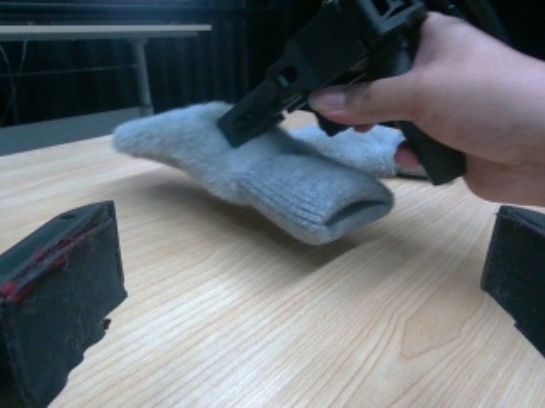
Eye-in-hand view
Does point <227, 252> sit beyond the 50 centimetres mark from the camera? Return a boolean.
False
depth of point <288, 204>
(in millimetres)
209 millimetres
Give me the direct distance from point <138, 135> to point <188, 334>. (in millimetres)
160 millimetres
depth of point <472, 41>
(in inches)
6.6 inches
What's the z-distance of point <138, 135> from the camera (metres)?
0.274 metres
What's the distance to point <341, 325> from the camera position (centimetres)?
18.6 centimetres
